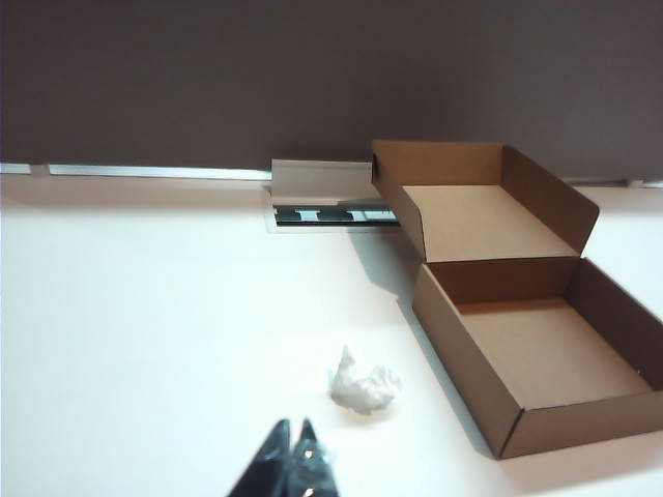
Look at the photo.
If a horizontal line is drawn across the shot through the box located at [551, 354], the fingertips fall below it.
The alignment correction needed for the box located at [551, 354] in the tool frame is 9 in right and 10 in down.
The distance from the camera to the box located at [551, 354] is 19 in.
